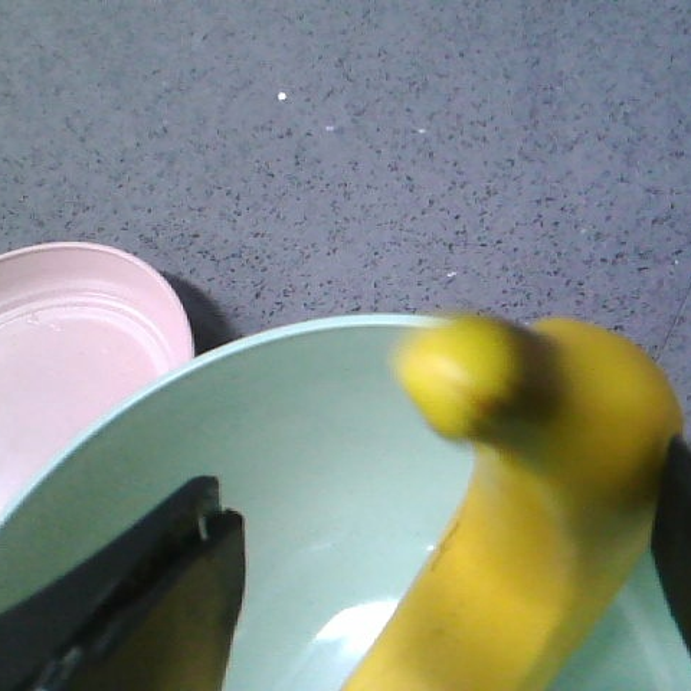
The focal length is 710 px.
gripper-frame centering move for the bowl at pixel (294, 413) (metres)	left by 0.044, then down by 0.027
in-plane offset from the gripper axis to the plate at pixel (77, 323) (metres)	left by 0.172, then down by 0.046
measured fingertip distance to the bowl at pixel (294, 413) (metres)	0.104
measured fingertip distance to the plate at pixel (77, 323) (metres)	0.282
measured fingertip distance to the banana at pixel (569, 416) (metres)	0.027
